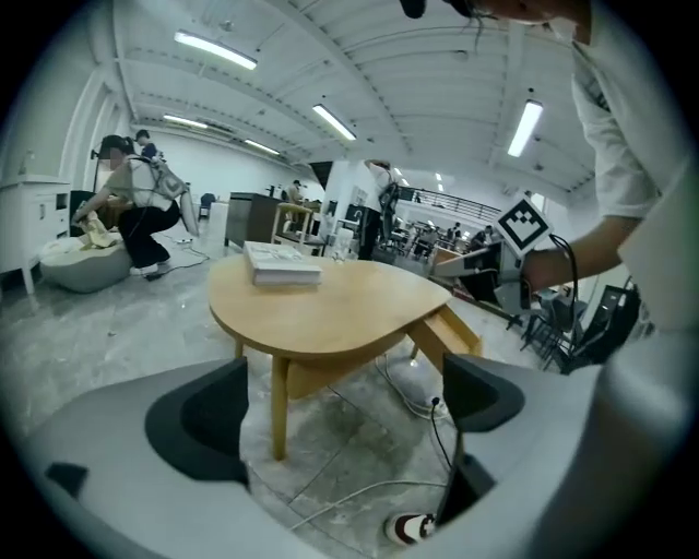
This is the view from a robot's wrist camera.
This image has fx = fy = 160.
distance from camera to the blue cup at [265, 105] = Not in view
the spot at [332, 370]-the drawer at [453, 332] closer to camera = The spot at [332, 370]
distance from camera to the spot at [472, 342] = 24.7 inches
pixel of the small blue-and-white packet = No small blue-and-white packet in view
